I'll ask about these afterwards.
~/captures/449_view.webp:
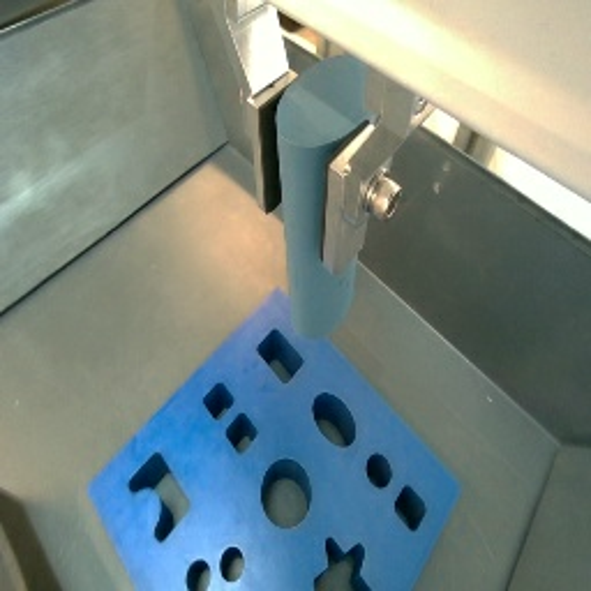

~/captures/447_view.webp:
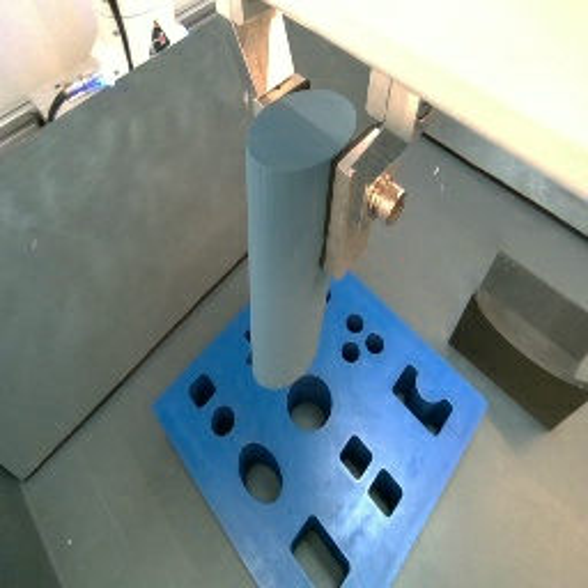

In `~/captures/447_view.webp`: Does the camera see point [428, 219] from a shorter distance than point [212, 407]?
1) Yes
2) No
2
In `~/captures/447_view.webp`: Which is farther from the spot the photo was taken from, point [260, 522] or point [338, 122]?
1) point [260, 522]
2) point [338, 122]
1
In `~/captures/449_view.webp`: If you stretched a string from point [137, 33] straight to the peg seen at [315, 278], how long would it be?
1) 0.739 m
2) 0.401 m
2
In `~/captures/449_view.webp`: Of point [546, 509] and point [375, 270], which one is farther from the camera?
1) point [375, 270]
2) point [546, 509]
1
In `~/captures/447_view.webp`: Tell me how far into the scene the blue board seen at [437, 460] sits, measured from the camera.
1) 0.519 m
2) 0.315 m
2
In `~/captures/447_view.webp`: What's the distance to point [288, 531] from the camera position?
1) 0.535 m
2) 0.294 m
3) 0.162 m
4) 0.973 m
2
